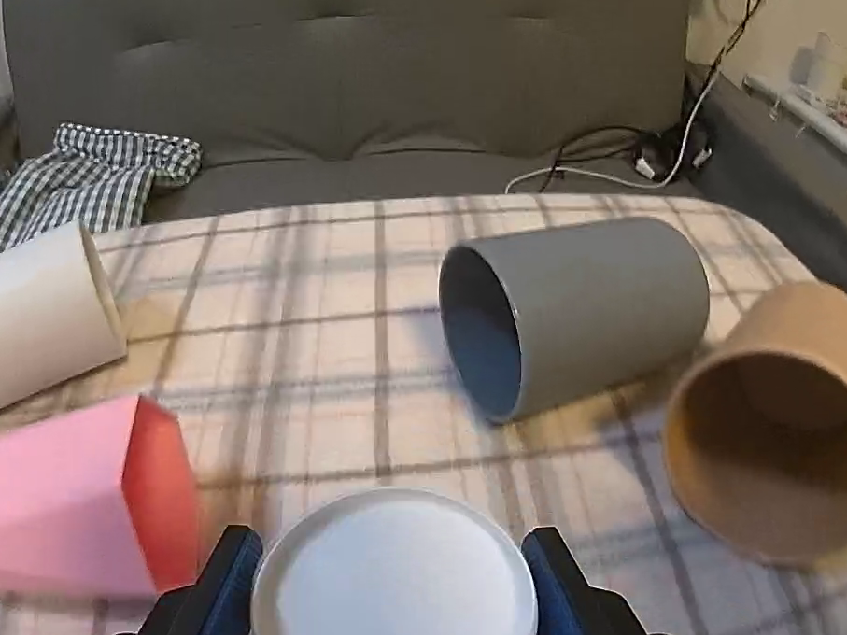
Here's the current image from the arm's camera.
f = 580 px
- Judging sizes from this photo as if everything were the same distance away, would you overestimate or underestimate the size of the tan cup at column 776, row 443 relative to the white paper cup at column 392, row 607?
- Underestimate.
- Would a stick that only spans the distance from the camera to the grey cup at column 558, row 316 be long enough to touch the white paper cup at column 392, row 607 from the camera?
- Yes.
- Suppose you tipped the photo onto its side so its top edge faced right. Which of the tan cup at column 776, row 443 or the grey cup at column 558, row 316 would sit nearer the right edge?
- The grey cup.
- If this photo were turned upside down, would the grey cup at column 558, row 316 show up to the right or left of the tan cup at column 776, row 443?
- Right.
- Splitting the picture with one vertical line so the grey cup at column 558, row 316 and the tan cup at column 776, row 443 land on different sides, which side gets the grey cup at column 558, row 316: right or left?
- Left.
